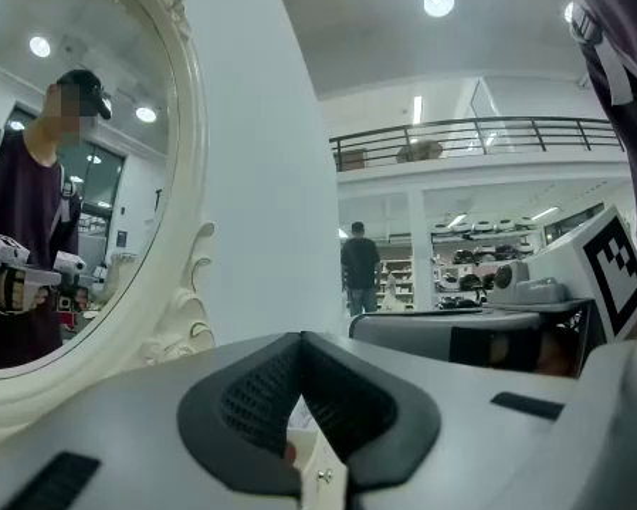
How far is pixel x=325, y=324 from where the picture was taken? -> I'd say 115.6 centimetres.
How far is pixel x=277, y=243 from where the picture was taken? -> I'd say 65.3 centimetres.
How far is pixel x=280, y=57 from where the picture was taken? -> I'd say 70.7 centimetres.
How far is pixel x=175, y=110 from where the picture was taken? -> I'd say 29.9 centimetres.
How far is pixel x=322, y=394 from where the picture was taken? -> I'd say 9.4 centimetres.
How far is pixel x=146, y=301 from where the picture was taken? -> I'd say 23.5 centimetres.
